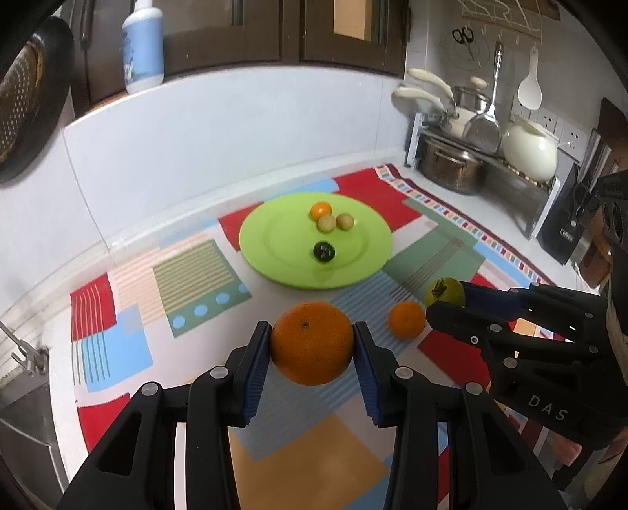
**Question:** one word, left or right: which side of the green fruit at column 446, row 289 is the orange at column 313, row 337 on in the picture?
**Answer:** Left

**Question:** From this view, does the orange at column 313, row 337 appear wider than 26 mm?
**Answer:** Yes

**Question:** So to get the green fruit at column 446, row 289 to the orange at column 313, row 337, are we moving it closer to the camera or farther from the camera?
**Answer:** Closer

